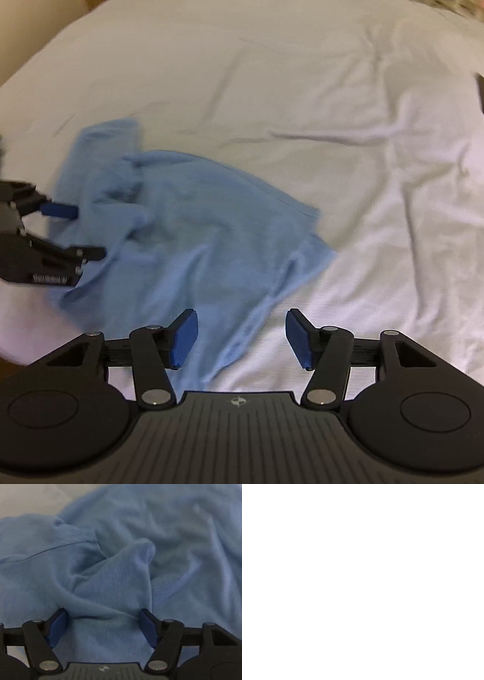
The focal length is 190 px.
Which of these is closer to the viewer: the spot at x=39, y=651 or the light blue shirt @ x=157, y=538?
the spot at x=39, y=651
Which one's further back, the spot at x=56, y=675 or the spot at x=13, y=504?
the spot at x=13, y=504
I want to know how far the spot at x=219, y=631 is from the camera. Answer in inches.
about 3.4 in
